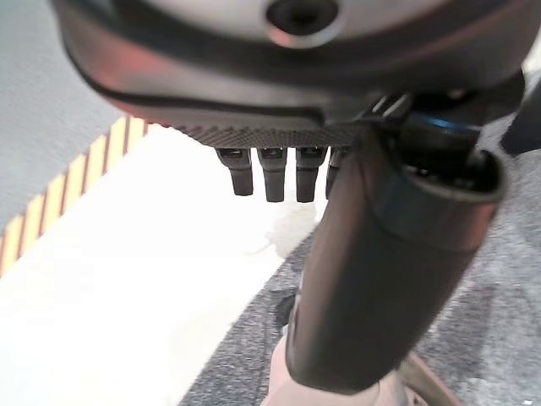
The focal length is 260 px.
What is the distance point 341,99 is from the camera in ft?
0.18

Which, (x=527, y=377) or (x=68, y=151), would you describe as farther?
(x=68, y=151)

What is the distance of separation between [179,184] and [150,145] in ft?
0.43

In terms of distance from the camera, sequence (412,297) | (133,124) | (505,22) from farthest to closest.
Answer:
(133,124) > (412,297) > (505,22)

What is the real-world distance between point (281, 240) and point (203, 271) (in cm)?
17.1

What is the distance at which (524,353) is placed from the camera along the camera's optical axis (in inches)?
16.67

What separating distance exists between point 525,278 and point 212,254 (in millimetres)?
576

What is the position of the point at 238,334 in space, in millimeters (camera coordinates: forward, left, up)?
(477, 88, -225)

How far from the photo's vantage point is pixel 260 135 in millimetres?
79

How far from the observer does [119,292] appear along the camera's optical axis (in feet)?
1.71

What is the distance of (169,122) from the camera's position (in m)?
0.07

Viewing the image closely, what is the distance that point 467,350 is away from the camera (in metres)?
0.43

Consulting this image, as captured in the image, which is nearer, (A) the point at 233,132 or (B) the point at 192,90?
(B) the point at 192,90

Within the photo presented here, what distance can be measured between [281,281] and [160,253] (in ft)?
0.87

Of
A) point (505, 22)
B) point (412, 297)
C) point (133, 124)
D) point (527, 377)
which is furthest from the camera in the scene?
point (133, 124)

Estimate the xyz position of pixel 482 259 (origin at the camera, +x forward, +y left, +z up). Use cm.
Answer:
(46.9, -35.7, -8.2)

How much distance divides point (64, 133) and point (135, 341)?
54.7 centimetres

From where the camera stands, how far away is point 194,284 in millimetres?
511

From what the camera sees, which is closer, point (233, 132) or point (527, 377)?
point (233, 132)

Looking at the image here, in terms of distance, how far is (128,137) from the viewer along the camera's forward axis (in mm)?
613

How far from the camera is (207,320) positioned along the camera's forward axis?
1.606 ft

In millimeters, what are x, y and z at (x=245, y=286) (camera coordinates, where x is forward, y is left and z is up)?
(499, 79, -141)

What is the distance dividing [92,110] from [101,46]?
77.2cm
